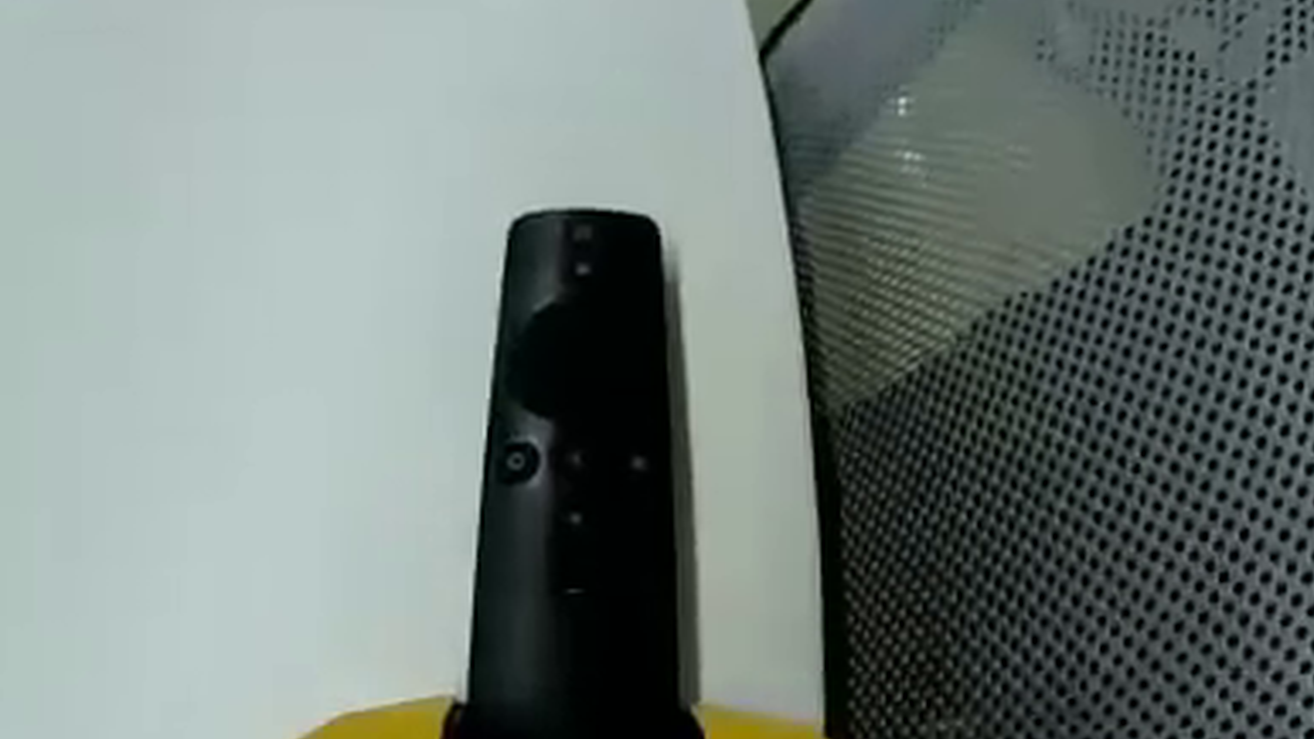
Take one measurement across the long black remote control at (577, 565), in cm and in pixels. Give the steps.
Physical size ≈ 3.6 cm
Opposite edges: (478, 565), (679, 565)
Size in pixels = 679 − 478 = 201 px
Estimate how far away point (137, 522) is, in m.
0.142
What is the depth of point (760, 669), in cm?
13.1
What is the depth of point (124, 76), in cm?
23.3
